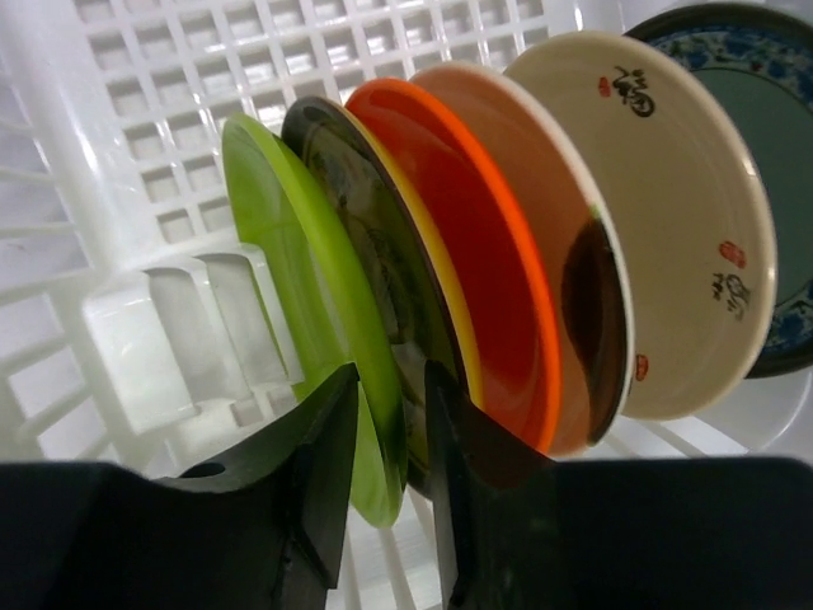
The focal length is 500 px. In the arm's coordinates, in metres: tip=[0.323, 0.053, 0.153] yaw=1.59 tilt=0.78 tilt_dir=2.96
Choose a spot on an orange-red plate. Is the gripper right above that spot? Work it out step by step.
Orange-red plate: pixel (470, 229)
Spot straight below the gripper: (391, 373)
Offset right in the picture ≈ 0.020 m
Offset up in the picture ≈ 0.042 m
Picture right, in the arm's axes = (cos(yaw), sin(yaw)) = (cos(1.59), sin(1.59)) = (-0.019, 1.000)
Picture up, in the arm's axes = (-sin(yaw), cos(yaw)) = (-1.000, -0.019)
Move = offset right · picture right + offset up · picture up = 0.020 · (-0.019, 1.000) + 0.042 · (-1.000, -0.019) = (-0.042, 0.019) m
New position = tip + move = (0.323, 0.053) + (-0.042, 0.019) = (0.281, 0.072) m
Length of the move = √((-0.042)² + 0.019²) = 0.046 m
Lined up (within 0.02 m)? 0.046 ≥ 0.02, so no
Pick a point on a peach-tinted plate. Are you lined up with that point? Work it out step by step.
Peach-tinted plate: pixel (534, 167)
Spot straight below the gripper: (391, 373)
Offset right in the picture ≈ 0.037 m
Offset up in the picture ≈ 0.058 m
Picture right, in the arm's axes = (cos(yaw), sin(yaw)) = (cos(1.59), sin(1.59)) = (-0.019, 1.000)
Picture up, in the arm's axes = (-sin(yaw), cos(yaw)) = (-1.000, -0.019)
Move = offset right · picture right + offset up · picture up = 0.037 · (-0.019, 1.000) + 0.058 · (-1.000, -0.019) = (-0.059, 0.036) m
New position = tip + move = (0.323, 0.053) + (-0.059, 0.036) = (0.264, 0.089) m
Length of the move = √((-0.059)² + 0.036²) = 0.069 m
Lined up (within 0.02 m)? 0.069 ≥ 0.02, so no
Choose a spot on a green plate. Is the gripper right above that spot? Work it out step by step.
Green plate: pixel (286, 254)
Spot straight below the gripper: (391, 373)
Offset right in the picture ≈ -0.031 m
Offset up in the picture ≈ 0.036 m
Picture right, in the arm's axes = (cos(yaw), sin(yaw)) = (cos(1.59), sin(1.59)) = (-0.019, 1.000)
Picture up, in the arm's axes = (-sin(yaw), cos(yaw)) = (-1.000, -0.019)
Move = offset right · picture right + offset up · picture up = -0.031 · (-0.019, 1.000) + 0.036 · (-1.000, -0.019) = (-0.035, -0.032) m
New position = tip + move = (0.323, 0.053) + (-0.035, -0.032) = (0.288, 0.021) m
Length of the move = √((-0.035)² + (-0.032)²) = 0.047 m
Lined up (within 0.02 m)? 0.047 ≥ 0.02, so no
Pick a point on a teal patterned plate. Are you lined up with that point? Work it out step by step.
Teal patterned plate: pixel (775, 141)
Spot straight below the gripper: (391, 373)
Offset right in the picture ≈ 0.141 m
Offset up in the picture ≈ 0.073 m
Picture right, in the arm's axes = (cos(yaw), sin(yaw)) = (cos(1.59), sin(1.59)) = (-0.019, 1.000)
Picture up, in the arm's axes = (-sin(yaw), cos(yaw)) = (-1.000, -0.019)
Move = offset right · picture right + offset up · picture up = 0.141 · (-0.019, 1.000) + 0.073 · (-1.000, -0.019) = (-0.076, 0.140) m
New position = tip + move = (0.323, 0.053) + (-0.076, 0.140) = (0.247, 0.193) m
Length of the move = √((-0.076)² + 0.140²) = 0.159 m
Lined up (within 0.02 m)? 0.159 ≥ 0.02, so no
